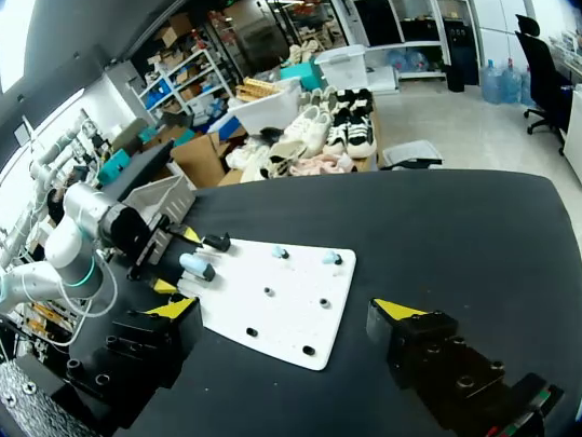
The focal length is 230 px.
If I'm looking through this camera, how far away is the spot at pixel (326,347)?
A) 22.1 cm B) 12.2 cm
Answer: A) 22.1 cm
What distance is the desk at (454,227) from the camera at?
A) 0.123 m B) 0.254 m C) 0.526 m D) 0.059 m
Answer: B) 0.254 m
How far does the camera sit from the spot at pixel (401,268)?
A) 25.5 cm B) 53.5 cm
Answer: A) 25.5 cm
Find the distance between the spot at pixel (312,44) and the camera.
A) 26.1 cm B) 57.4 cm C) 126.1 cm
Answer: C) 126.1 cm
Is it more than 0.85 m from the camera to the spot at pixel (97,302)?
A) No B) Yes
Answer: A) No
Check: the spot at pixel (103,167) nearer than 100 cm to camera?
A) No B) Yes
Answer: A) No
